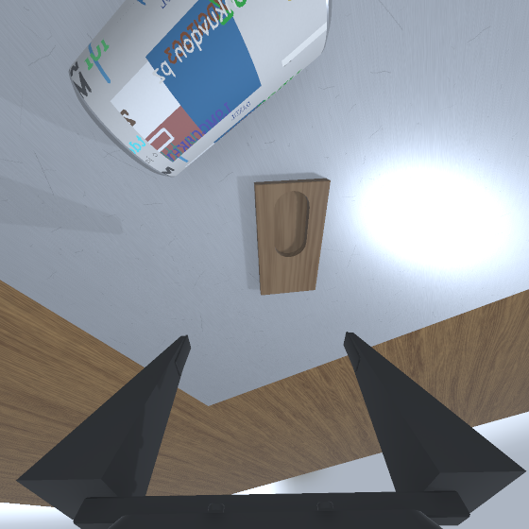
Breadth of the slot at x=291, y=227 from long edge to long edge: 33 mm
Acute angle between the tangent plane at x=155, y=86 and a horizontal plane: 2 deg
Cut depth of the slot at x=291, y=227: 8 mm
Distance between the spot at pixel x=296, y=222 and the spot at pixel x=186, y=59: 141 mm
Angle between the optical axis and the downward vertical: 34 deg
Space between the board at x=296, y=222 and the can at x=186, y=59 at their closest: 45 mm
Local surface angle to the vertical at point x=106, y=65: 61 deg
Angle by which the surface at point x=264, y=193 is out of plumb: 90 deg
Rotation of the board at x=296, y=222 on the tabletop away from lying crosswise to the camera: 88 deg
